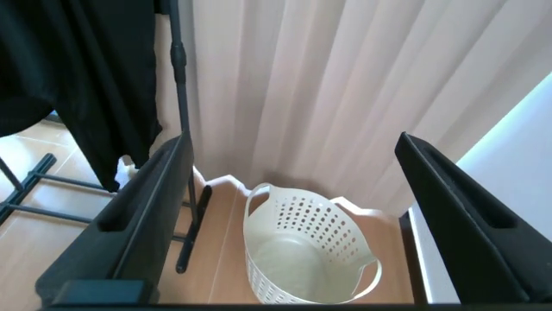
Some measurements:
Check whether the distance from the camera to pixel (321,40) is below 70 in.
Yes.
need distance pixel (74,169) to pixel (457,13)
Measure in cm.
155.6 cm.
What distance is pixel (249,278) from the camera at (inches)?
39.7 in.
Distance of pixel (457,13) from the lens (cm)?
68.0 cm.
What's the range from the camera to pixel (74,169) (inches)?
49.9 in.
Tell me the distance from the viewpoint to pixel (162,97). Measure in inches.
39.7 in.
